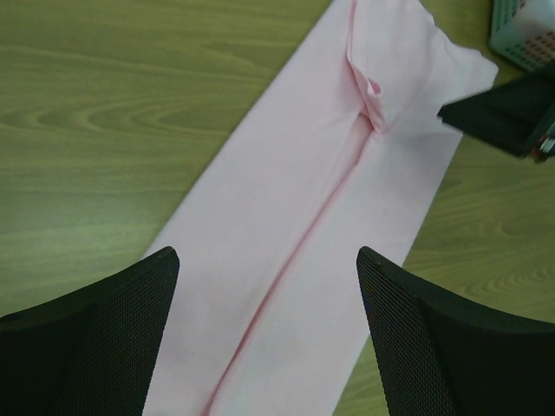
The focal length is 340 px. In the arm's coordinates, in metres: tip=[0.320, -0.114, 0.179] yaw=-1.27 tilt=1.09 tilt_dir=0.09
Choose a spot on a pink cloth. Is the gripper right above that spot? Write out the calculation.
Pink cloth: at (332, 168)
Where the gripper would land: (203, 263)
Gap right in the picture ≈ 0.130 m
Gap up in the picture ≈ 0.099 m
Picture right, in the arm's axes = (cos(yaw), sin(yaw)) = (cos(-1.27), sin(-1.27)) = (0.296, -0.955)
Picture up, in the arm's axes = (-sin(yaw), cos(yaw)) = (0.955, 0.296)
Move = gap right × picture right + gap up × picture up = 0.130 × (0.296, -0.955) + 0.099 × (0.955, 0.296) = (0.133, -0.095) m
New position = tip + move = (0.320, -0.114) + (0.133, -0.095) = (0.453, -0.209) m
Distance to move = √(0.133² + (-0.095)²) = 0.163 m
Lined up (within 0.02 m)? 0.163 ≥ 0.02, so no
